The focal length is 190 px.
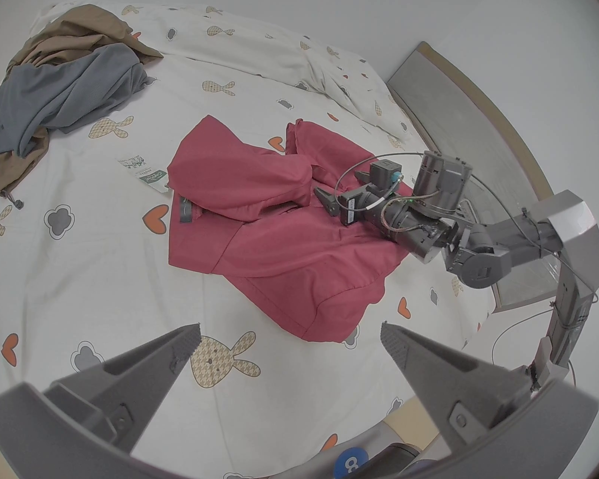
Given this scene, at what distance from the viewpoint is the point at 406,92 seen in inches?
37.18

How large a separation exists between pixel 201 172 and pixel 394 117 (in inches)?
28.66

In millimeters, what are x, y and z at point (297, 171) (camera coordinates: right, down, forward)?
(-2, -81, 222)

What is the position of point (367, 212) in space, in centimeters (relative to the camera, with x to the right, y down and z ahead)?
(9.6, -3.8, 26.6)

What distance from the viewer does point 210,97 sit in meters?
0.33

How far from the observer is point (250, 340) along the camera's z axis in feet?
0.70

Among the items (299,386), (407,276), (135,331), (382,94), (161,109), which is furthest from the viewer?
(382,94)

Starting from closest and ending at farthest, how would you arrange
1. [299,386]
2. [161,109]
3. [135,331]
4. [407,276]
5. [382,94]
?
1. [135,331]
2. [299,386]
3. [161,109]
4. [407,276]
5. [382,94]

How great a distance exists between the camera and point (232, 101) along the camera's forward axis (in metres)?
0.35

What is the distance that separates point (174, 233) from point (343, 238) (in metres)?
0.22

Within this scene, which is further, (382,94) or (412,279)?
(382,94)

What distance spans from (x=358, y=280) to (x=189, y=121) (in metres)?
0.38

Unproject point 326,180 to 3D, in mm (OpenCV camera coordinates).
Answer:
(47, -102, 326)

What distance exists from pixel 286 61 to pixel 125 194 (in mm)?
565

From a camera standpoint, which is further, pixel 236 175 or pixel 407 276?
pixel 407 276

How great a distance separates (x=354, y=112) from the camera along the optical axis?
55.8 centimetres

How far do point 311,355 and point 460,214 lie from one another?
26.6cm

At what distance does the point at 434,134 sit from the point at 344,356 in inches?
46.25

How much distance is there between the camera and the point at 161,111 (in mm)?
265

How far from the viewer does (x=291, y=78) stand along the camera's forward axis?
0.47 meters

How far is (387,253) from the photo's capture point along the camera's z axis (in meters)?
0.25

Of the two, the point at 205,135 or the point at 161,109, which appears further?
the point at 161,109

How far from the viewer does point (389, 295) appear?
33.7 centimetres
